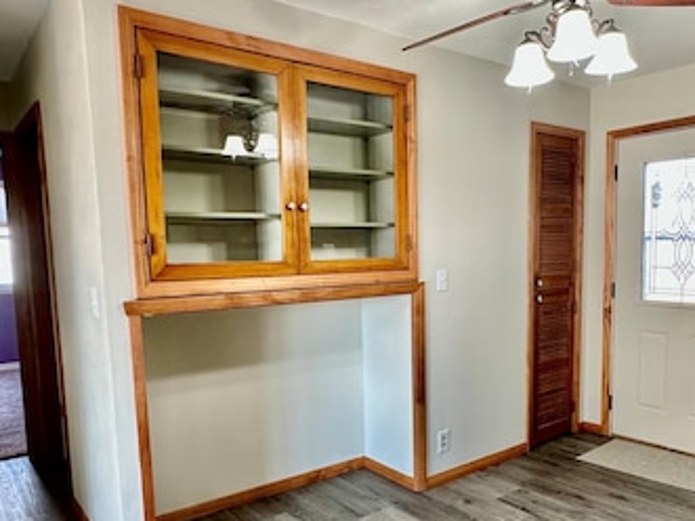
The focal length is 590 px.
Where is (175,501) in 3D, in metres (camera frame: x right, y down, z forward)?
(-0.87, 1.25, 3.03)

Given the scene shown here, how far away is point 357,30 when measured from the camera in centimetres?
300

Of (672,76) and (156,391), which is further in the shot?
(672,76)

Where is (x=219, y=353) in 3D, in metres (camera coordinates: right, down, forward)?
(-0.66, 0.51, 3.18)

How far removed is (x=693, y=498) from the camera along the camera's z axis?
9.56 ft

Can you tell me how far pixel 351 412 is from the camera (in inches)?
143

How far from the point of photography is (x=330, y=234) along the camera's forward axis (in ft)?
9.75

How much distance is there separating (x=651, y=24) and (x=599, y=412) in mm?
2532

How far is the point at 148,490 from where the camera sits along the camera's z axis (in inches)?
94.8

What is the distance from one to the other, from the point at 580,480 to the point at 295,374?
1786 millimetres

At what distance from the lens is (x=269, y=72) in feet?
8.93

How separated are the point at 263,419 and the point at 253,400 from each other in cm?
13

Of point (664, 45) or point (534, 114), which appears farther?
point (534, 114)

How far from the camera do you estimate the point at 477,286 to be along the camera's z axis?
3.46 metres

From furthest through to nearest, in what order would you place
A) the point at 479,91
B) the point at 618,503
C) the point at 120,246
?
the point at 479,91 > the point at 618,503 > the point at 120,246

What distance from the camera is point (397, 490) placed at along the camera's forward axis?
3.27 meters

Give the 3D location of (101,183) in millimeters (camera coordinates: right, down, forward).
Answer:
(-896, -271, 2323)

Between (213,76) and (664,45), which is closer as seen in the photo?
(213,76)

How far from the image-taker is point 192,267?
2496 millimetres

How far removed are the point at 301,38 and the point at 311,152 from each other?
0.51 m

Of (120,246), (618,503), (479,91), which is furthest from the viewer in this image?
(479,91)

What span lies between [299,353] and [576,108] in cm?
249

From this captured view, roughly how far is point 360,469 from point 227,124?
220 centimetres
